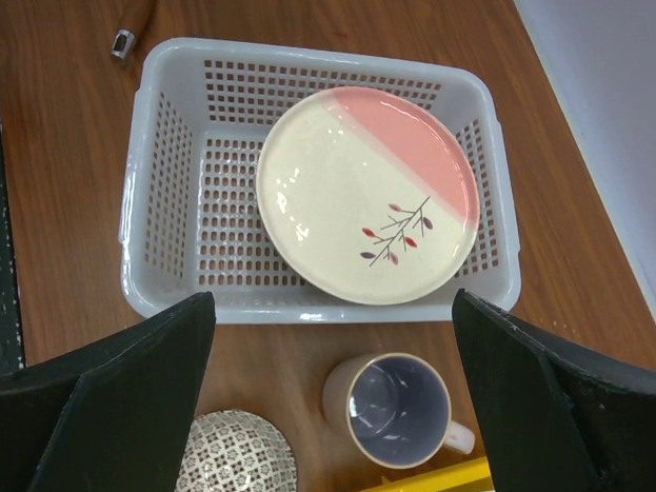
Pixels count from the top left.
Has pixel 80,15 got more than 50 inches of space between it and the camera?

No

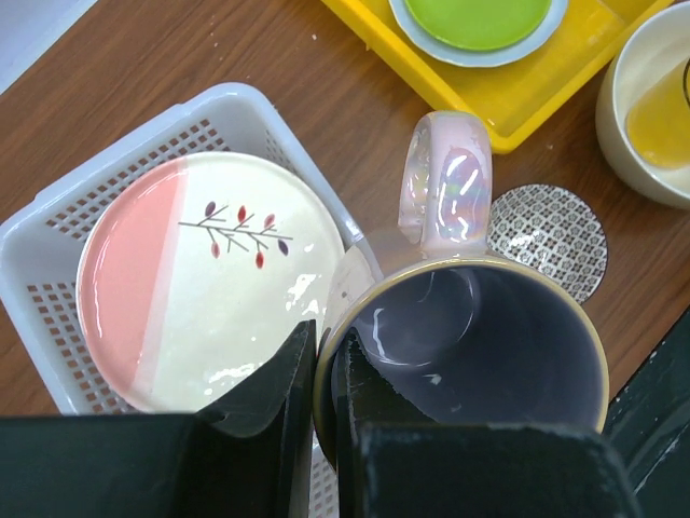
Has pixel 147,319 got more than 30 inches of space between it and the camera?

No

